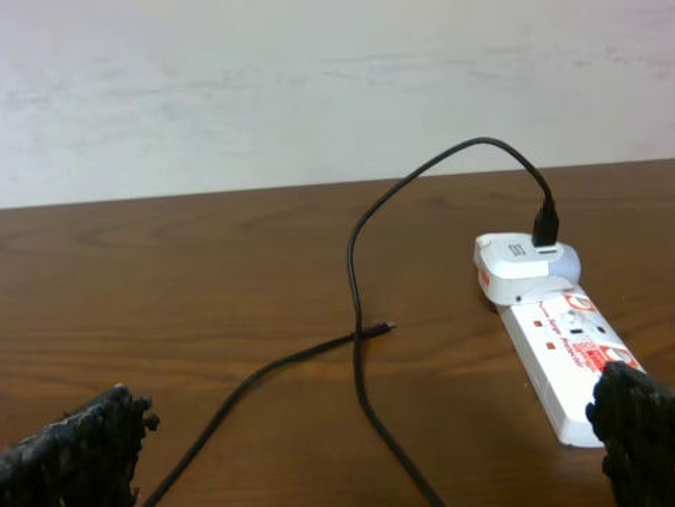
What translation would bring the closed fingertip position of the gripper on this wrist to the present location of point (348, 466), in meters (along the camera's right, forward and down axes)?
(0.004, 0.166, 0.088)

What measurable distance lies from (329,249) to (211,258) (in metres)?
0.123

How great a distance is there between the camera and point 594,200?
503 millimetres

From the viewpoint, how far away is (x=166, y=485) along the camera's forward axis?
264 millimetres

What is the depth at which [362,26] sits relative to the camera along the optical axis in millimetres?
519

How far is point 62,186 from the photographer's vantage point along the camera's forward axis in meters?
0.624

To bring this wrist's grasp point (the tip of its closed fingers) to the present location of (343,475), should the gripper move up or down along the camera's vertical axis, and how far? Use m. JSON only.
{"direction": "down", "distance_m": 0.091}

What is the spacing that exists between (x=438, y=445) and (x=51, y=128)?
59.5 cm

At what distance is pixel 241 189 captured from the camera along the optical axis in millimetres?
618

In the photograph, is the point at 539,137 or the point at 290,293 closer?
the point at 290,293

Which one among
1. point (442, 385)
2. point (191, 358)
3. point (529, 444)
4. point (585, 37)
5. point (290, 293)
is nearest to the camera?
point (529, 444)

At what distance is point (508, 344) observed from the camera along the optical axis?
1.082 ft

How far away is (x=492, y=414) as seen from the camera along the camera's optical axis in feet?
0.917

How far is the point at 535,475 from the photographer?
0.244 meters

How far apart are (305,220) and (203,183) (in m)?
0.176

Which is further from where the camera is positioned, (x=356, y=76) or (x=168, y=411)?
(x=356, y=76)

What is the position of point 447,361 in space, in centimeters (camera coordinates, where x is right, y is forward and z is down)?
(7.8, 32.1, 7.6)

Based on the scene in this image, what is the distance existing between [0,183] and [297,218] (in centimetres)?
42.4

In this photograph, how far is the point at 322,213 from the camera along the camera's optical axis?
54.0 cm

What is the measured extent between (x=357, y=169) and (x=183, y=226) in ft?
0.757

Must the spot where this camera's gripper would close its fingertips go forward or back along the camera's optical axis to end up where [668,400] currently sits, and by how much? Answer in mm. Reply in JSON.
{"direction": "back", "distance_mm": 21}

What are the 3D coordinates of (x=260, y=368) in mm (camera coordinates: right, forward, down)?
(-56, 336, 84)

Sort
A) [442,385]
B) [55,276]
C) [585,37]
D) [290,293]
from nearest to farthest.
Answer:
[442,385] → [290,293] → [55,276] → [585,37]

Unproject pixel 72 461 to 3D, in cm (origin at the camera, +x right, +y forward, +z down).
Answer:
(-4.2, 7.3, 3.3)

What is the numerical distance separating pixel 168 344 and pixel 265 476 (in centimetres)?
15.4

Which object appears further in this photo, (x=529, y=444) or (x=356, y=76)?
(x=356, y=76)

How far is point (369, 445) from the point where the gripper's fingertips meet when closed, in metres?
0.195
